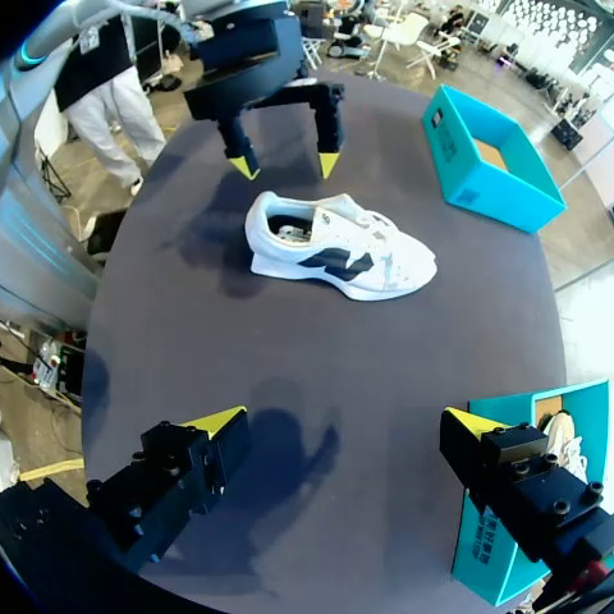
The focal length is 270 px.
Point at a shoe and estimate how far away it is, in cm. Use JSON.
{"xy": [342, 243], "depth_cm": 32.6}
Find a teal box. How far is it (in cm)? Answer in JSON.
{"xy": [521, 197], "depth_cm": 46.1}
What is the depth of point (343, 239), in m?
0.325
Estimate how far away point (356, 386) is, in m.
0.372
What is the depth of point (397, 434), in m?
0.364
